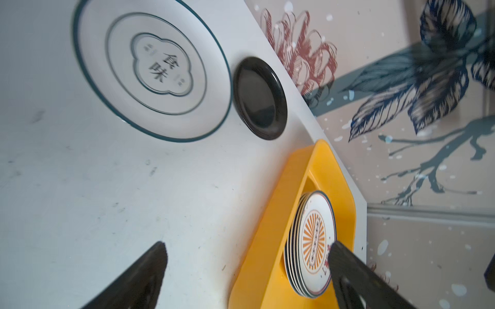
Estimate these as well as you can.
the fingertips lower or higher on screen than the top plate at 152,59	Lower
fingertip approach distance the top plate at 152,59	0.176 metres
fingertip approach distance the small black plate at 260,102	0.283 metres
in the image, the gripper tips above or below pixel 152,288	Above
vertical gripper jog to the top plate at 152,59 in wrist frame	Up by 0.086 metres
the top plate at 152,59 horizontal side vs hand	Left
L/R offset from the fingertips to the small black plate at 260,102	Right by 0.027 metres
